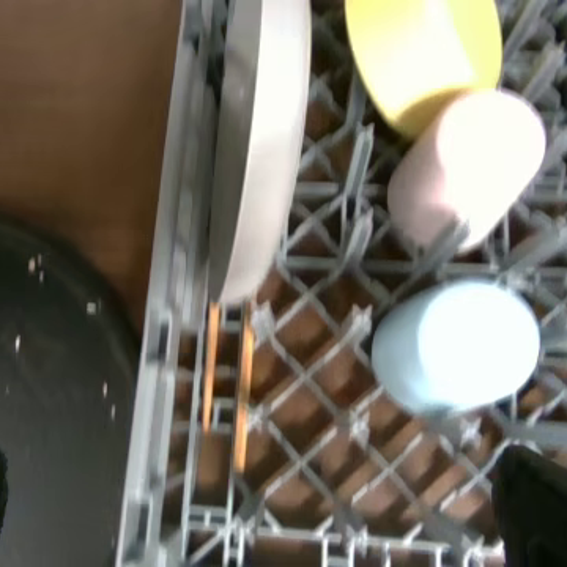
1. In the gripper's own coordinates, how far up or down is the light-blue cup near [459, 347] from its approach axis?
5.7 cm down
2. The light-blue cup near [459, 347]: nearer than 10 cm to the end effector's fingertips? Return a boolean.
False
